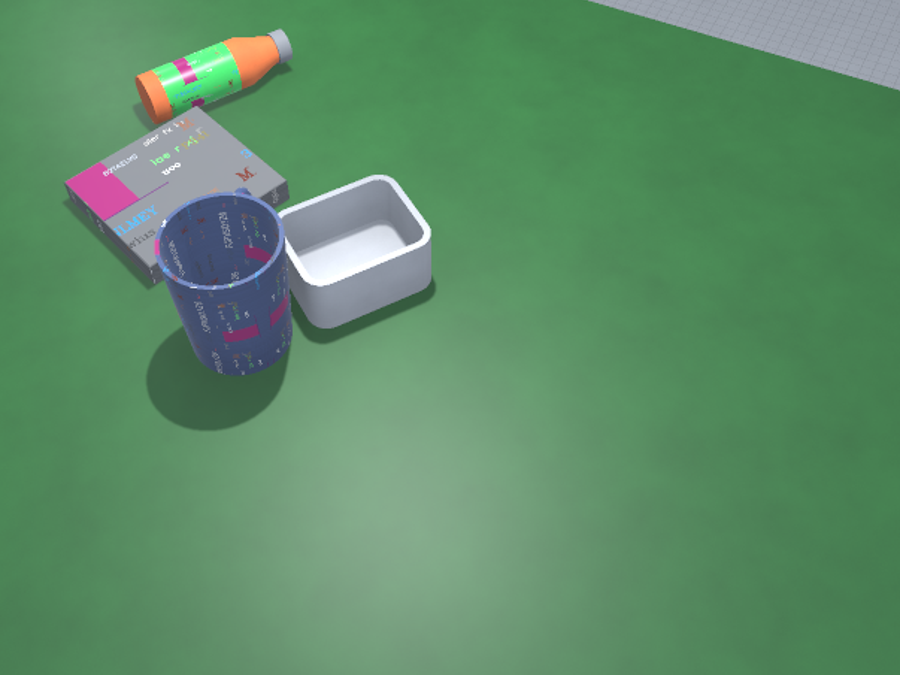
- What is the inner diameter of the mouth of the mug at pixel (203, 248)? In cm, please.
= 8.5
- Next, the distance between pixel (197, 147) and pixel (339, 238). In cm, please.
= 15.9
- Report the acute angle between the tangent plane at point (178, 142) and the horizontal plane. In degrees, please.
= 0
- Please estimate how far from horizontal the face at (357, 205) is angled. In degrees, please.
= 90
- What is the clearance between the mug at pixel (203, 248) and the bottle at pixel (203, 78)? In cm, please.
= 18.4
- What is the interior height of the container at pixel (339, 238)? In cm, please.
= 4.7
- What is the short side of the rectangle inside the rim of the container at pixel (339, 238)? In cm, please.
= 7.6
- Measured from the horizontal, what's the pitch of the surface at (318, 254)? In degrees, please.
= 0
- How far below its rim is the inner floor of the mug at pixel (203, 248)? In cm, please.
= 10.3
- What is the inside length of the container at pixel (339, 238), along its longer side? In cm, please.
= 9.7
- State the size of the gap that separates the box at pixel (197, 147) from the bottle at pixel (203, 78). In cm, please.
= 0.8
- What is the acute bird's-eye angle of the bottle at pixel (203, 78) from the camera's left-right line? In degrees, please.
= 33
